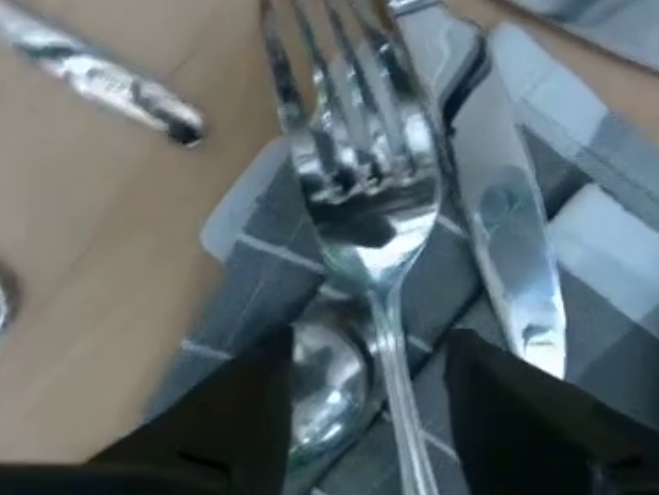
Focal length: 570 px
sensor-to-spoon bowl at (322, 380) distance:
0.118 m
nearest to cam (the surface at (629, 372)|the knife at (506, 269)):
the knife at (506, 269)
distance from camera to the fork at (370, 236):
0.115 m
the surface at (511, 335) z distance from camera:
0.130 m
